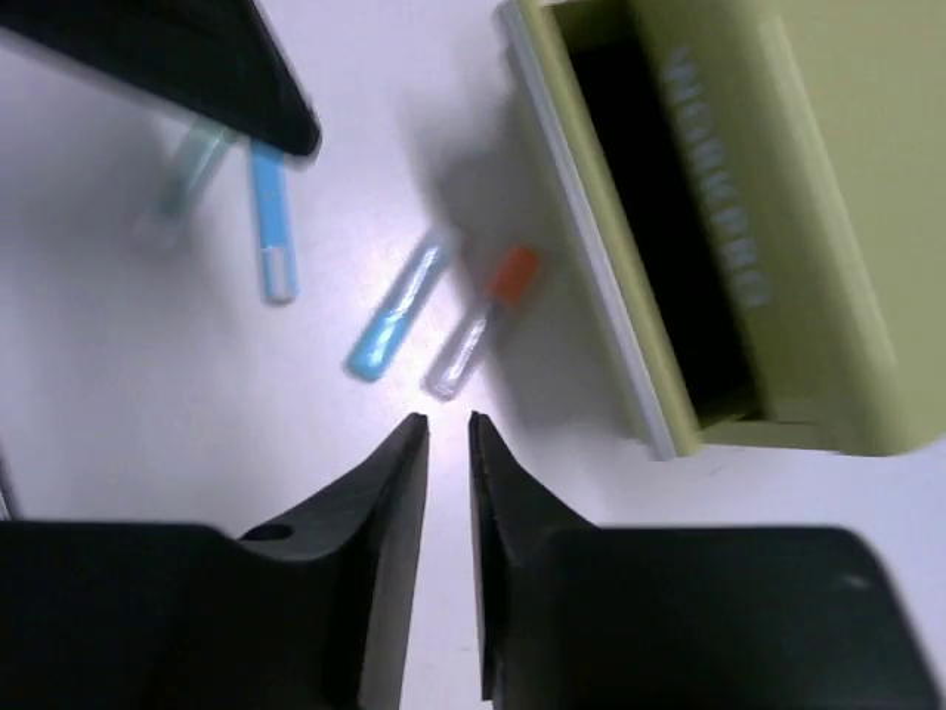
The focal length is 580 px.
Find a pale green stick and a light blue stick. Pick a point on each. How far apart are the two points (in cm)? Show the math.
Pale green stick: pixel (184, 175), depth ~ 36.5 cm
Light blue stick: pixel (393, 309), depth ~ 39.4 cm
Offset in the image plane ~ 15.4 cm
Depth offset = 39.4 - 36.5 = 2.9 cm
Straight-line distance = sqrt(offset in the image plane**2 + depth offset**2) = sqrt(15.4**2 + 2.9**2) = 15.7 cm
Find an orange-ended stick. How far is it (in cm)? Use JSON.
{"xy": [481, 317], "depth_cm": 40.7}
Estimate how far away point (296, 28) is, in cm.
39.4
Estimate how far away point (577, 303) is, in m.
0.435
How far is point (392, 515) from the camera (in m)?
0.087
